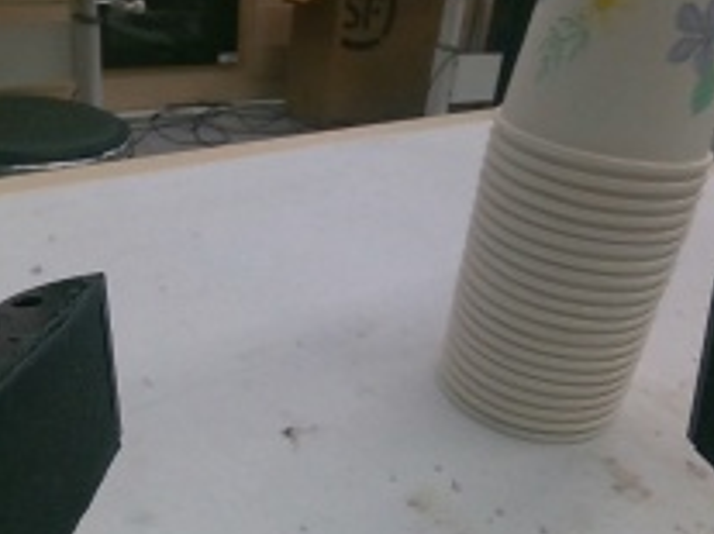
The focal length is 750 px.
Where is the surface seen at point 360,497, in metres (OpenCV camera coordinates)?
(0.001, 0.073, 0.232)

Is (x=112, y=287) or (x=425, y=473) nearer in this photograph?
(x=425, y=473)

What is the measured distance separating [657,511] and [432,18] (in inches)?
106.49

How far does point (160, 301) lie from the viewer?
1.059 feet

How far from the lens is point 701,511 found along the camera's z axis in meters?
0.247

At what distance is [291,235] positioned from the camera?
0.401m

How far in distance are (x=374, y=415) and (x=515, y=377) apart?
5.2cm

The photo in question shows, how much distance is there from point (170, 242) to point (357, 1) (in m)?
2.379

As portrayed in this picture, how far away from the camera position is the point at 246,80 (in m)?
2.950

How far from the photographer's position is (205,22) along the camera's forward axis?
9.221ft

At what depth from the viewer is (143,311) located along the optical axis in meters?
0.313

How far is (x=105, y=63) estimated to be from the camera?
2.624 metres

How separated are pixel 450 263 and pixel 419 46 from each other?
2520mm

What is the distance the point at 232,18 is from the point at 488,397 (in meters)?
2.822

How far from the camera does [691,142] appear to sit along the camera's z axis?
22.9 centimetres

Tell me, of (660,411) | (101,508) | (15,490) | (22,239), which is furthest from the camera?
(22,239)

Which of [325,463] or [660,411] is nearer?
[325,463]

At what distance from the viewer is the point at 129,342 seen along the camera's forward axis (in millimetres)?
293

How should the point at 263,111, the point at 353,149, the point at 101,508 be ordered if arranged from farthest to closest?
the point at 263,111 → the point at 353,149 → the point at 101,508

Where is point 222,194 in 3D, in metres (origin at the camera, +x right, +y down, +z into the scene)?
(-0.079, -0.042, 0.440)

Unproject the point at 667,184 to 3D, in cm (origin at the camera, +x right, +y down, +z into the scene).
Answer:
(9.4, -2.5, 23.1)

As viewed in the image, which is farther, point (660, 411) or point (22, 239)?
point (22, 239)

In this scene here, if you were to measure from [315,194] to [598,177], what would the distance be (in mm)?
252
